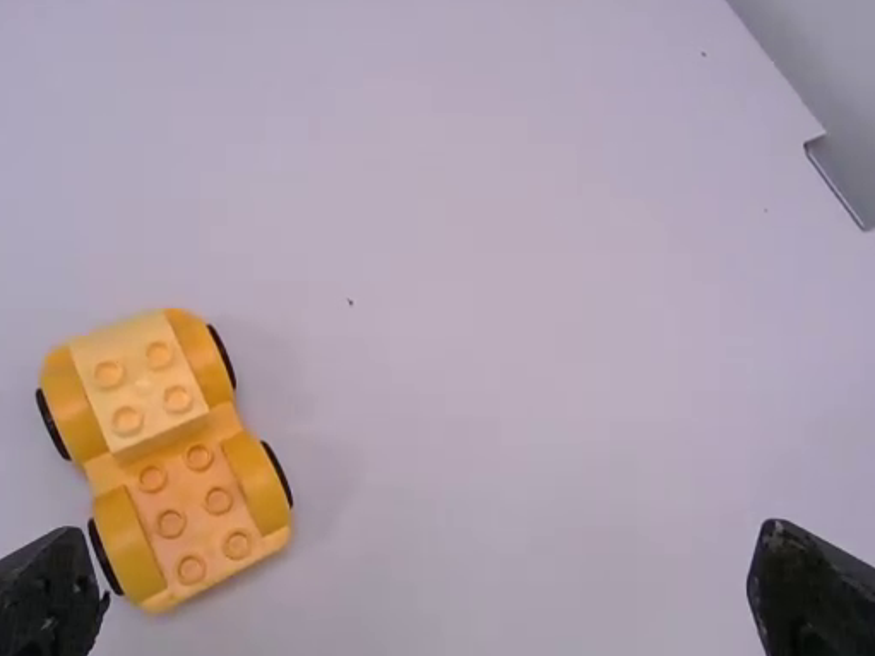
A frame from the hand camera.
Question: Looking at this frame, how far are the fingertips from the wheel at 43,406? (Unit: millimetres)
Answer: The distance from the fingertips to the wheel at 43,406 is 171 millimeters.

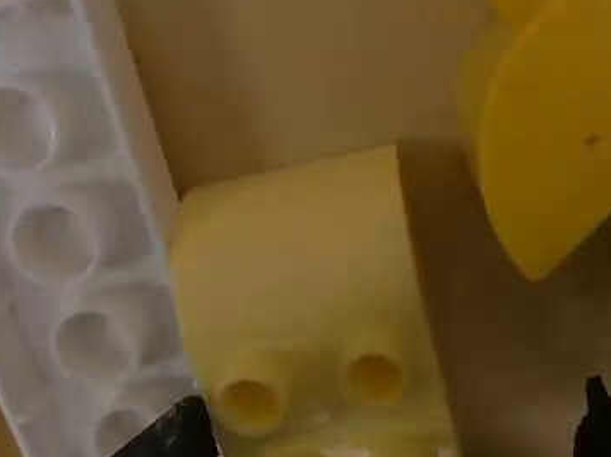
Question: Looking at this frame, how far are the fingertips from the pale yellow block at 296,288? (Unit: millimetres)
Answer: The distance from the fingertips to the pale yellow block at 296,288 is 29 millimeters.

